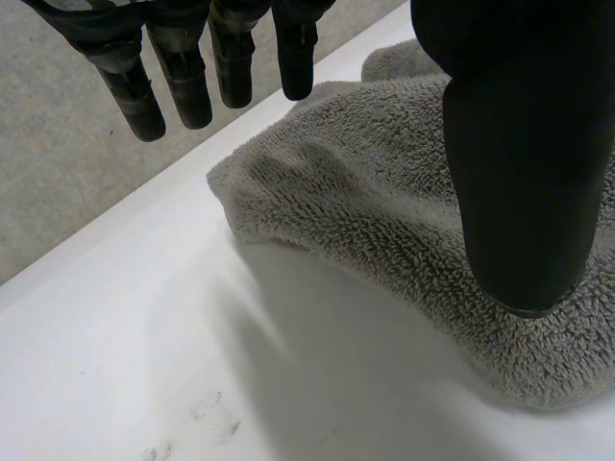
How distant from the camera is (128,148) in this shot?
65.8 centimetres

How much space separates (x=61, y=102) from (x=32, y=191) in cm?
15.3

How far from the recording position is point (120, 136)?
2.124 ft

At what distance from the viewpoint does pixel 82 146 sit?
2.049 feet

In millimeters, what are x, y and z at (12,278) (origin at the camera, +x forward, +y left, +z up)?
(626, 497, -74)

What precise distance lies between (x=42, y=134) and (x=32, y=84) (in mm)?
75

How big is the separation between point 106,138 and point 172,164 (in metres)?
0.11

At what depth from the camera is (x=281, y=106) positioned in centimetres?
66.8

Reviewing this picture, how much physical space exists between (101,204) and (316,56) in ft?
1.66

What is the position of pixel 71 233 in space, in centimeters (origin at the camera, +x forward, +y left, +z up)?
(65.4, 41.4, 0.0)

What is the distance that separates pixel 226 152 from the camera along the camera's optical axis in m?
0.60

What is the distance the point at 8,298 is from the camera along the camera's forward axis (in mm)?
549

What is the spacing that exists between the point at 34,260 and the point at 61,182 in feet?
0.47

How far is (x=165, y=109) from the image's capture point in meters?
0.67

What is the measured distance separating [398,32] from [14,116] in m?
0.67

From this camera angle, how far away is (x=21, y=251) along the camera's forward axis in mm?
627

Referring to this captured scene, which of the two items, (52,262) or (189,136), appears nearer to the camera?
(52,262)

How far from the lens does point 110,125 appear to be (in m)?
0.64

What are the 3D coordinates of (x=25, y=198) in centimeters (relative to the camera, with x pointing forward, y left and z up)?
(60.9, 46.1, 5.8)
